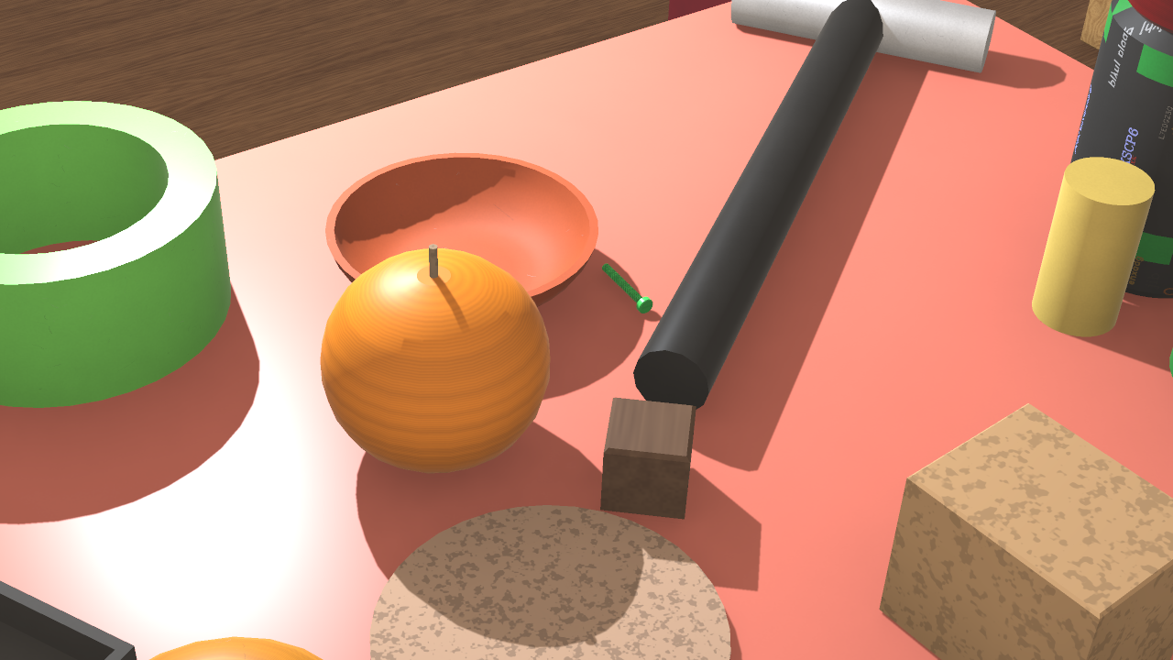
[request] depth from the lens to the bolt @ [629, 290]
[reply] 57.2cm.
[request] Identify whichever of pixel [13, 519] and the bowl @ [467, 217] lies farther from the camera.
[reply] The bowl @ [467, 217].
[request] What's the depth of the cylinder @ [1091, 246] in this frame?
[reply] 54.4cm.
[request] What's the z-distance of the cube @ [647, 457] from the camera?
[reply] 47.5cm.
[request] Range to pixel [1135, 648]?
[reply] 42.6cm.
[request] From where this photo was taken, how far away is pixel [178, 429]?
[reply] 51.4cm.
